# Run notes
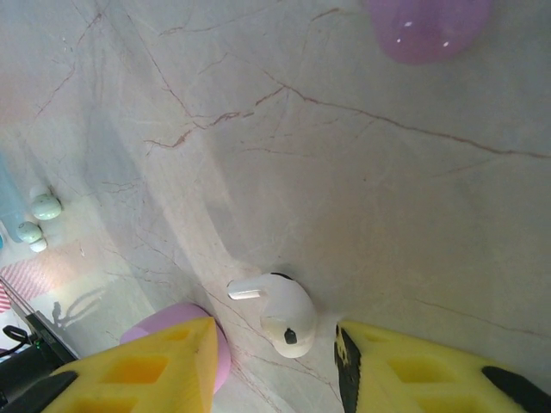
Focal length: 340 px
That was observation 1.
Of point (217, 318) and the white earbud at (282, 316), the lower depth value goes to the white earbud at (282, 316).
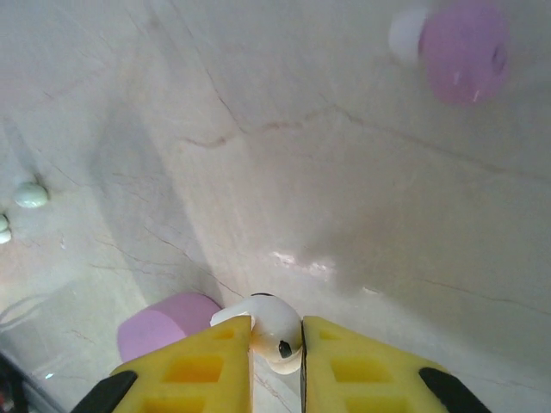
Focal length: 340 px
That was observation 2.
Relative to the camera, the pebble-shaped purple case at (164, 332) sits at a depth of 5.3 inches.
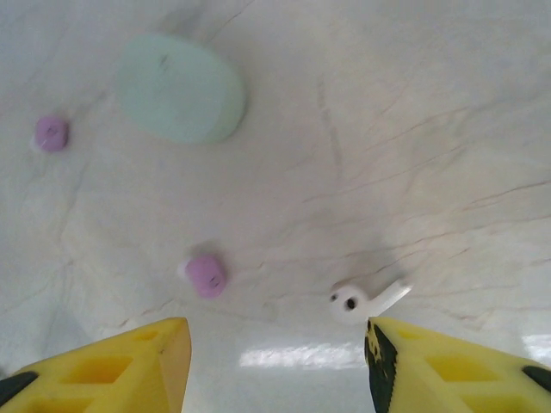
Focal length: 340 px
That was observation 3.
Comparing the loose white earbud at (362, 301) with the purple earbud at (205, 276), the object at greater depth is the purple earbud.
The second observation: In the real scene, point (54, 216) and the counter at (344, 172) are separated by 7.9 inches, point to point.
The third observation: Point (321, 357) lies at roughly 6.1 inches from the camera.
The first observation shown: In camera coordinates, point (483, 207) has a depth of 2.3 inches.
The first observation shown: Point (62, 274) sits 11.3 inches from the camera.
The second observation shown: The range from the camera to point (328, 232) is 4.3 inches.
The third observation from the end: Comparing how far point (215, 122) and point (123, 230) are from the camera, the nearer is point (215, 122).
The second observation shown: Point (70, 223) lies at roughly 8.2 inches from the camera.
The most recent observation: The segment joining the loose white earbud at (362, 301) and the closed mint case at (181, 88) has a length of 4.4 inches.
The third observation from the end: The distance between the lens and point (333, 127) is 2.8 inches.
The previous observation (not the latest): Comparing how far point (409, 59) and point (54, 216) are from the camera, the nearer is point (409, 59).
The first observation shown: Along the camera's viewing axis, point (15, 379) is 15.8 inches out.
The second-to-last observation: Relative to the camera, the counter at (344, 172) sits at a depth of 4.0 inches.
